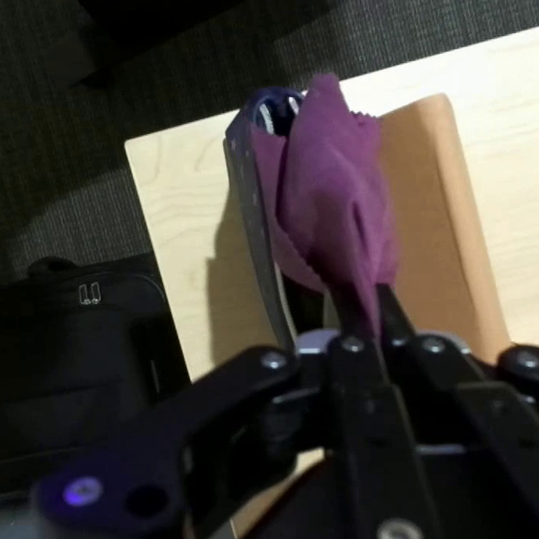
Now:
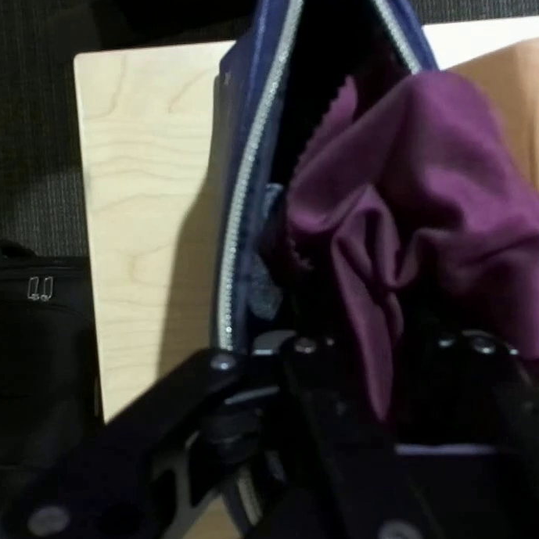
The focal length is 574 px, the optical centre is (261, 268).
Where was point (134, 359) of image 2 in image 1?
[204, 341]
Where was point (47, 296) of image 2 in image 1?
[97, 299]
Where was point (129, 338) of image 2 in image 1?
[198, 328]
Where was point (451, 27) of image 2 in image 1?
[381, 73]
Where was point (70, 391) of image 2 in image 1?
[133, 375]
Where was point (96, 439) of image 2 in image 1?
on the gripper
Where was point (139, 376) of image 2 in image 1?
[210, 352]
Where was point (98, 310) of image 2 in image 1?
[174, 313]
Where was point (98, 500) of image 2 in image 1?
on the gripper
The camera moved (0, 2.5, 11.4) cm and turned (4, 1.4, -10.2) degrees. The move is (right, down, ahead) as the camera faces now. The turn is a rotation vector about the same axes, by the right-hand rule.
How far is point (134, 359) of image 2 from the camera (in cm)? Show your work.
Match in image 1: (204, 341)
Lens distortion: small
With the camera's turn undone = (204, 341) rotated by (-4, -1.4, 10.2) degrees = (173, 369)
Parallax in x = 173 - 134 = 39 px
Pixels from centre = 173 - 261 = -88 px
Depth = (focal length · move right - pixels from centre · move ahead) / parallax = (574 · 0 - (-88) · 11.4) / 39 = (0 - (-1003.2)) / 39 = 1003.2 / 39 = 25.7 cm
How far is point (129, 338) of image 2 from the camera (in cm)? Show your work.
Match in image 1: (198, 328)
Lens distortion: small
With the camera's turn undone = (198, 328) rotated by (-4, -1.4, 10.2) degrees = (170, 355)
Parallax in x = 170 - 129 = 41 px
Pixels from centre = 170 - 261 = -91 px
Depth = (focal length · move right - pixels from centre · move ahead) / parallax = (574 · 0 - (-91) · 11.4) / 41 = (0 - (-1037.4)) / 41 = 1037.4 / 41 = 25.3 cm
